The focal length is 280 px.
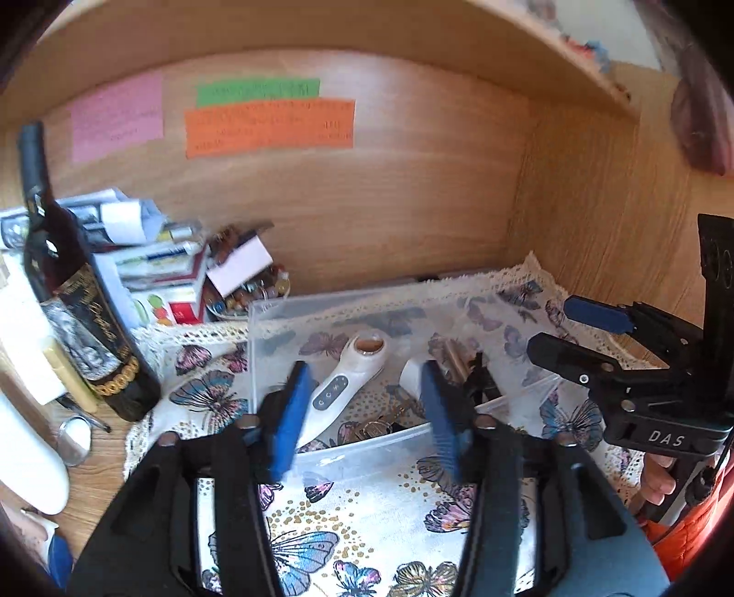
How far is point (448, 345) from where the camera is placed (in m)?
0.33

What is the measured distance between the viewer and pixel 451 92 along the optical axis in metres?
0.31

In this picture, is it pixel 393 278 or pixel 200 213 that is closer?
pixel 200 213

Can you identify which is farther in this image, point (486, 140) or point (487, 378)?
point (486, 140)

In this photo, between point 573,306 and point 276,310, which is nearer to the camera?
point 573,306

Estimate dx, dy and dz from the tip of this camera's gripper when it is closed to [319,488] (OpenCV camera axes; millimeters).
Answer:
(-37, 115, 51)

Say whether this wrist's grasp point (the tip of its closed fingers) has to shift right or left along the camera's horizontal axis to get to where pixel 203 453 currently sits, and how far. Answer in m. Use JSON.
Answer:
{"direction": "left", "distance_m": 0.050}

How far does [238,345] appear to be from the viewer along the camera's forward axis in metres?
0.28

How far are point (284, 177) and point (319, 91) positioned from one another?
117mm

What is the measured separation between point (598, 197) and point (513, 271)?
8.10 inches

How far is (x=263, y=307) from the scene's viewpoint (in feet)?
0.83

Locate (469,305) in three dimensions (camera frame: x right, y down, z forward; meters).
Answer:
(0.151, 0.012, 0.396)

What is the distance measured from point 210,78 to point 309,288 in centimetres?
32.7

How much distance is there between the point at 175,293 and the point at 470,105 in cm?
45.8

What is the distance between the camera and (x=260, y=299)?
0.996ft

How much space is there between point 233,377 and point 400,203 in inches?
12.55

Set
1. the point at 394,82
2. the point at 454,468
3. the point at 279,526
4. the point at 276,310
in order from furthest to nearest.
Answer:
1. the point at 394,82
2. the point at 276,310
3. the point at 279,526
4. the point at 454,468

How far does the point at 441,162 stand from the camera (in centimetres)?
37.8

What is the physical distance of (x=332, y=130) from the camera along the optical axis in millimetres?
304

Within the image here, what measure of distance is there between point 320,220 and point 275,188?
7.6 cm

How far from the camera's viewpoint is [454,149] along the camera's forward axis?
0.37m

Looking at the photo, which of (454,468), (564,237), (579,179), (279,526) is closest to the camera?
(454,468)

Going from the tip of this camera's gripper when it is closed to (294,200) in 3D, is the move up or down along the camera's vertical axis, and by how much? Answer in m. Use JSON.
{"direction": "up", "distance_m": 0.158}

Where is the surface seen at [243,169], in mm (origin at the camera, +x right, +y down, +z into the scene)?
(-149, -154, 293)

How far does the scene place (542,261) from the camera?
420 millimetres

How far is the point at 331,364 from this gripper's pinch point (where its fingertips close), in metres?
0.17

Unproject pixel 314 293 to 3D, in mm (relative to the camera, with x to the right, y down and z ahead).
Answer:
(-81, -5, 424)
